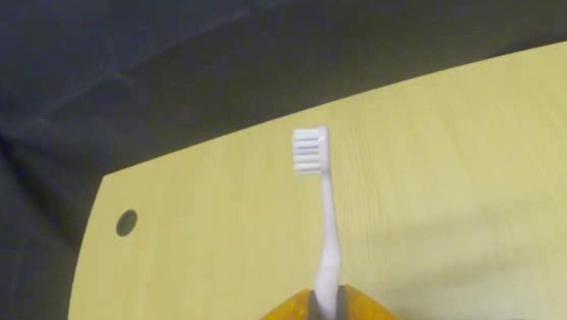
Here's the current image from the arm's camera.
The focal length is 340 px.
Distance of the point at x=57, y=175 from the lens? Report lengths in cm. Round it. 74 cm.
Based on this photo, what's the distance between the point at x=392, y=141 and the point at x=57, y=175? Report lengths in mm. 810 mm.
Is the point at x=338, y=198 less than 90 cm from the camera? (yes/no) Yes.
